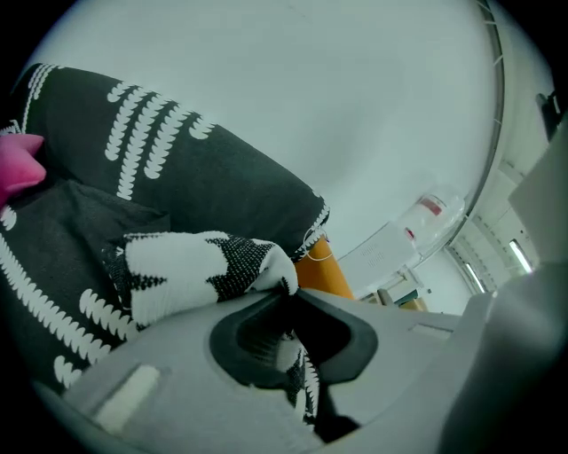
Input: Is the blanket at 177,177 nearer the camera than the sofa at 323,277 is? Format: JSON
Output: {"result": true}
